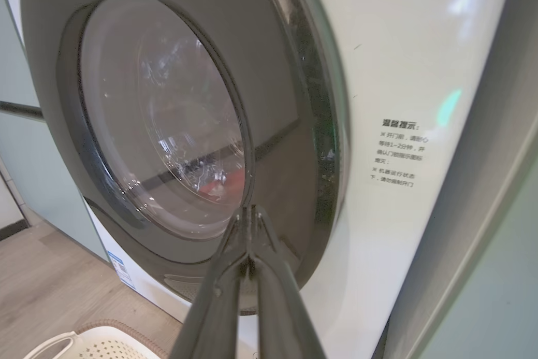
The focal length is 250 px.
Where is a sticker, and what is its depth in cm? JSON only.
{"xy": [395, 163], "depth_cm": 18.3}
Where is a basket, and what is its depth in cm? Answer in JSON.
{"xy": [105, 340], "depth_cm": 46.5}
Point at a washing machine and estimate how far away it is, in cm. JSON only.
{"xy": [276, 96], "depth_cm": 15.9}
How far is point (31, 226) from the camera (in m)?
1.011
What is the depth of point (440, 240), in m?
0.202
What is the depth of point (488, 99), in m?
0.149
